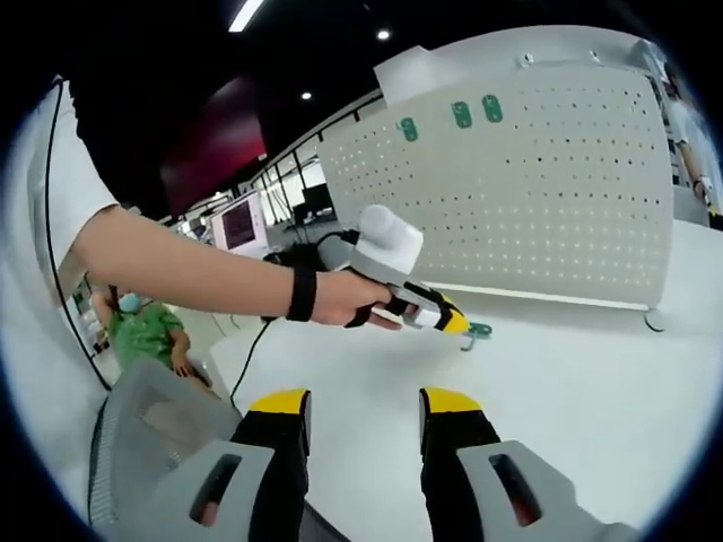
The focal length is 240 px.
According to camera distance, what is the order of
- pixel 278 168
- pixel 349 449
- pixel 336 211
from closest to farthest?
pixel 349 449, pixel 336 211, pixel 278 168

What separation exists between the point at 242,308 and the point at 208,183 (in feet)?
2.359

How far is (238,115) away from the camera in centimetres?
54.9

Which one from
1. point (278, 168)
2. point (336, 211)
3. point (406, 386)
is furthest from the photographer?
point (278, 168)

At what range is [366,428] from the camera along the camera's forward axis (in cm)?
23.0

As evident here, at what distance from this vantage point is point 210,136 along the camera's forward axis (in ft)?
1.940

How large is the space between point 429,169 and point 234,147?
622mm

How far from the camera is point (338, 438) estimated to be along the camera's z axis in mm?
225

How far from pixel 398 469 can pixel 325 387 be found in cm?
16.4

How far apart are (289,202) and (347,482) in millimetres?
5996

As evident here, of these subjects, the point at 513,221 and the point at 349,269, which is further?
the point at 513,221

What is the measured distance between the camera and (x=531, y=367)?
0.740 ft

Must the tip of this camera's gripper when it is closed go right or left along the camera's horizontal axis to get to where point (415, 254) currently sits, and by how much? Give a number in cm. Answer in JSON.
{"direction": "right", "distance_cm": 4.1}

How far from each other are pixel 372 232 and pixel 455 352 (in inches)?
7.86

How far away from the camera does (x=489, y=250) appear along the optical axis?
36.7 cm

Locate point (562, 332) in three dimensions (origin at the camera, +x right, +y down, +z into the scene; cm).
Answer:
(27.7, 7.5, 24.6)

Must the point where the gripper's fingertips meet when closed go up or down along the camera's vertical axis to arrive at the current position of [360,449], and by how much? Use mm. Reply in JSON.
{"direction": "down", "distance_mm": 124}

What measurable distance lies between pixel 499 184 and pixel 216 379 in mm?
613

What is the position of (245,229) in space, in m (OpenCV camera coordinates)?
(-0.457, -0.190, 0.818)

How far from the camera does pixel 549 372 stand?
0.675 ft

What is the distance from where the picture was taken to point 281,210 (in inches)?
220.20

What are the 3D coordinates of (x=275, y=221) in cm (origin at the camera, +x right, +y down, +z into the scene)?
(-235.3, -150.5, 578.9)

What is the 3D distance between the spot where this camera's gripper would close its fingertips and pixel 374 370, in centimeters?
20.3

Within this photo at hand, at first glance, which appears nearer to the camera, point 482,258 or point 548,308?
point 548,308

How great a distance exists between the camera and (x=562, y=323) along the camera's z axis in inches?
10.27

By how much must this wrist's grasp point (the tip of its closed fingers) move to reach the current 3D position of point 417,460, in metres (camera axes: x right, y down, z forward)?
(0.039, 0.119, 0.050)

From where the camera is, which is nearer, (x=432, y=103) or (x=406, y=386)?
(x=406, y=386)
